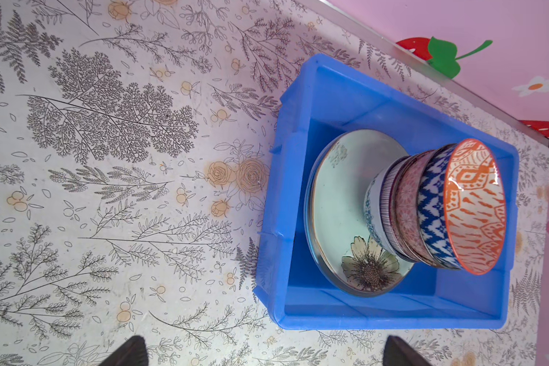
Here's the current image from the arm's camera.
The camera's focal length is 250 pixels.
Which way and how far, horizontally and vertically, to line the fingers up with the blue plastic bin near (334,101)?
8.4 centimetres to the right, 6.4 centimetres up
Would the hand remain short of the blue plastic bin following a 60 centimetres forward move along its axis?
No
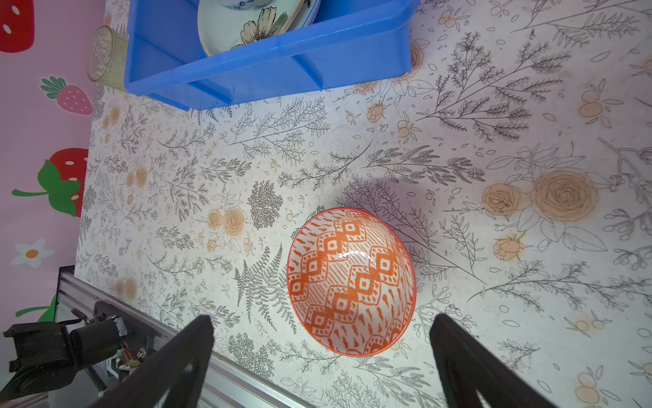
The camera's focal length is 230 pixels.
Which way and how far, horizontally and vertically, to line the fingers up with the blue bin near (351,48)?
2.9 centimetres to the right, 10.7 centimetres up
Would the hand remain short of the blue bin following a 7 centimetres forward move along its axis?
Yes
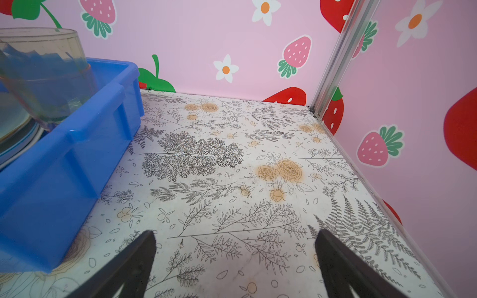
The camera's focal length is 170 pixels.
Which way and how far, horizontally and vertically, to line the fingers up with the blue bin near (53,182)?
14.1 centimetres to the left, 0.4 centimetres up
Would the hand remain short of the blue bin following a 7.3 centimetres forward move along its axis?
No
